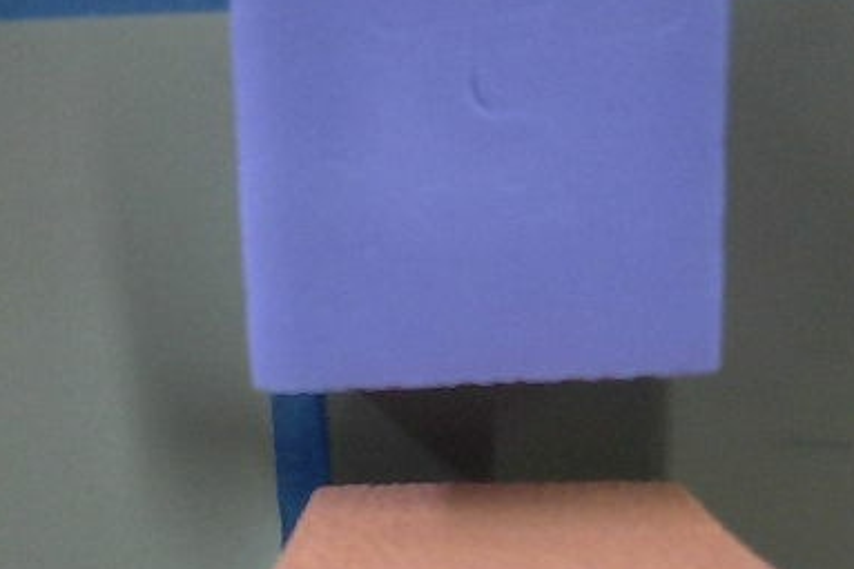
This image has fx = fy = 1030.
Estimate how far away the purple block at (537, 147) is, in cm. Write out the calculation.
Actual size ≈ 5.4 cm
Edges: (239, 147), (721, 147)
Apparent size = 721 - 239 = 482 px
Distance from the camera = focal length * actual size / apparent size = 1030 * 5.4 / 482 = 11.5 cm
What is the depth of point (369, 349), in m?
0.119
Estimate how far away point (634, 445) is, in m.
0.193
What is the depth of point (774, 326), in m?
0.189
